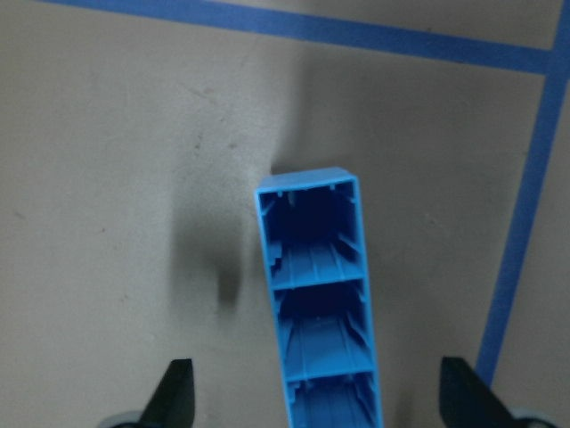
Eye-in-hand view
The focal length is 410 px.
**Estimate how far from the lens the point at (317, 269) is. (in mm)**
136 millimetres

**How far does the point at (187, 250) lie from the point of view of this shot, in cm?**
18.5 centimetres

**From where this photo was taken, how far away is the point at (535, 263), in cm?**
18.7 centimetres

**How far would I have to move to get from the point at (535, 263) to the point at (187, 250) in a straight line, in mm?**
158 millimetres

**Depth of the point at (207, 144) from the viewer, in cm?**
17.5 centimetres

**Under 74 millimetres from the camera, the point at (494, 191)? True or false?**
false

